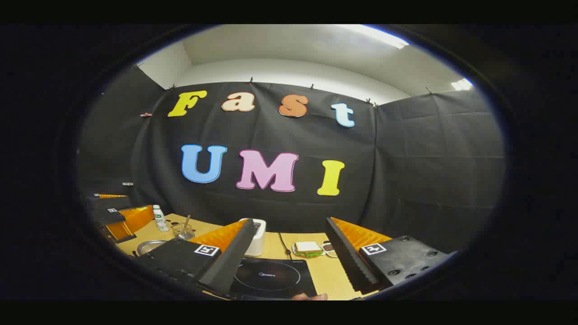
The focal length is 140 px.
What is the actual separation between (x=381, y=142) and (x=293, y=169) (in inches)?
27.79

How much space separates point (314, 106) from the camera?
2.666 feet

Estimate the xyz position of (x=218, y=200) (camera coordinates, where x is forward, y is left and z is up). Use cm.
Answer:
(77.8, 45.4, -19.9)

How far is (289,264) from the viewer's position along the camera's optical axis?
0.415 meters

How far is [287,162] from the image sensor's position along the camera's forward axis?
31.56 inches

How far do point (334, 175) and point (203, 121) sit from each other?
99.3 cm

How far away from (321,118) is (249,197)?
0.737m

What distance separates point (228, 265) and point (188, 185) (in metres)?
0.946

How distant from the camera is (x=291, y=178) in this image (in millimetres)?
809

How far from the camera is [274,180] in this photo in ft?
2.625

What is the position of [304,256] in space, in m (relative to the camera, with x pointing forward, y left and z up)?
(0.490, -0.067, -0.417)

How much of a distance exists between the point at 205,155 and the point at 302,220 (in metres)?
0.790

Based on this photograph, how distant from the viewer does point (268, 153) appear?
794mm

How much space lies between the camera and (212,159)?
76.8 centimetres

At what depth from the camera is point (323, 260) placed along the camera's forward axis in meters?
0.458

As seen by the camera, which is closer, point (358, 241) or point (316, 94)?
point (358, 241)

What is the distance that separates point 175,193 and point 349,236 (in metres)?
1.086

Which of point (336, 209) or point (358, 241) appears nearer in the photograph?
point (358, 241)

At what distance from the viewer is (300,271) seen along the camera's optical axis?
1.220 feet

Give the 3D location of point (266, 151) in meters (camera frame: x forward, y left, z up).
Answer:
(0.793, 0.134, 0.144)
